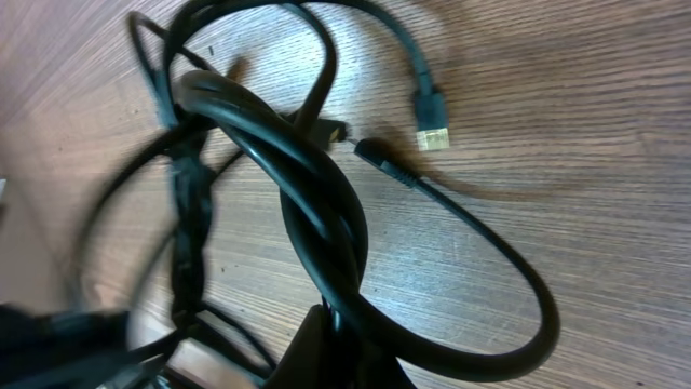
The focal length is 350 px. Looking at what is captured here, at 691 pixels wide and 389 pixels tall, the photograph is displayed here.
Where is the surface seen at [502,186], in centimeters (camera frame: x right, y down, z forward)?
(8.0, -0.4, 17.3)

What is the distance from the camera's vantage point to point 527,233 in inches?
6.88

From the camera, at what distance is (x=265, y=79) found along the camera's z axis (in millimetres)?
234

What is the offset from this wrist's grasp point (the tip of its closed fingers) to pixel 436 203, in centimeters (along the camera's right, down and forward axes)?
(5.3, -2.9, 10.2)

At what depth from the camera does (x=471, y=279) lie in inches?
7.96

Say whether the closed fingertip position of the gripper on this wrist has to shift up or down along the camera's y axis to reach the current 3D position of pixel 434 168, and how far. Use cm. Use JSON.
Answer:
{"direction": "up", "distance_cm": 4.9}

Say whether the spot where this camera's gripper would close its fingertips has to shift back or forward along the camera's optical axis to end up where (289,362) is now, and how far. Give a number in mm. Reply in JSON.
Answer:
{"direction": "back", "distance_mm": 32}

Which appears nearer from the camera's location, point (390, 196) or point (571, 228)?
point (571, 228)

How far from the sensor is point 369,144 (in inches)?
8.09

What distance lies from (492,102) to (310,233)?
12.5 centimetres

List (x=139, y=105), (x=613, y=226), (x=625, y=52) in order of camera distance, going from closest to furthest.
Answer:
(x=625, y=52)
(x=613, y=226)
(x=139, y=105)

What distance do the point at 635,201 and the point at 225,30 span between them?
251 mm

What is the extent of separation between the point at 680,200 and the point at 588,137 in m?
0.040

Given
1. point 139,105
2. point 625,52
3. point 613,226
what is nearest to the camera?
point 625,52

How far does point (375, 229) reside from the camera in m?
0.229

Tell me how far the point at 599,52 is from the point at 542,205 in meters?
0.068

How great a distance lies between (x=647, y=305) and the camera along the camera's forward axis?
15.6cm

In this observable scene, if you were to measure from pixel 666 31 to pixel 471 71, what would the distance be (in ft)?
0.220

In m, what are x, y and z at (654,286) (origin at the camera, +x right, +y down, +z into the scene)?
(0.137, 0.041, 0.152)

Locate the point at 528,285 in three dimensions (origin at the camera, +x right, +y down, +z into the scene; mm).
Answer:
(99, 49, 184)

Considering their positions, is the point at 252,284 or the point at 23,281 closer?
the point at 252,284

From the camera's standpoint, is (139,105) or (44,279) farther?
(44,279)

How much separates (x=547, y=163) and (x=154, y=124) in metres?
0.331

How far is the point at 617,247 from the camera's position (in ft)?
0.507

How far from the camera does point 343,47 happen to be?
0.634ft

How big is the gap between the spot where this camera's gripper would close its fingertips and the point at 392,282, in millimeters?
149

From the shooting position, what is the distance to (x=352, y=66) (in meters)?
0.195
